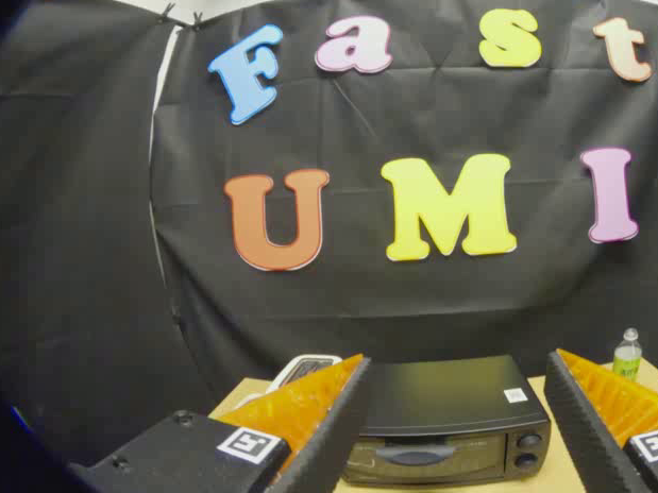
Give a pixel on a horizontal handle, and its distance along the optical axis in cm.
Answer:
[416, 454], 35.9 cm

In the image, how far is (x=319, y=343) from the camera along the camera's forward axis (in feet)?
3.19

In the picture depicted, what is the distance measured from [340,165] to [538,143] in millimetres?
573

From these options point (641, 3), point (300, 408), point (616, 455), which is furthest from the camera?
point (641, 3)

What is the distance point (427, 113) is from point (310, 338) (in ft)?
2.67

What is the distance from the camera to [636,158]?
657mm

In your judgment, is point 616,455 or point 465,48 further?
point 465,48

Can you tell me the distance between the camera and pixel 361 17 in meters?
0.91

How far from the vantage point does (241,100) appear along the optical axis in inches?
40.37

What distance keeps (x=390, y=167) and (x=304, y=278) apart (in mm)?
430

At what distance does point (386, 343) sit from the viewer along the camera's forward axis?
0.92m

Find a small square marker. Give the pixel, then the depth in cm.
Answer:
[248,444], 7.6 cm

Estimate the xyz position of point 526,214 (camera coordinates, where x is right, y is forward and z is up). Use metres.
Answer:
(0.528, 0.809, 0.100)

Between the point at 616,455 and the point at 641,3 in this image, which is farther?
the point at 641,3

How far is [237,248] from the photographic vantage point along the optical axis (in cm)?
103.1

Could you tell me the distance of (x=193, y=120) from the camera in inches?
42.07

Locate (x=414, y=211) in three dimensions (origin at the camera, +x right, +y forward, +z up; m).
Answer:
(0.228, 0.900, 0.107)

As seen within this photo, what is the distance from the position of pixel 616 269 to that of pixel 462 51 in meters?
0.91

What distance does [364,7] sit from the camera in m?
0.91
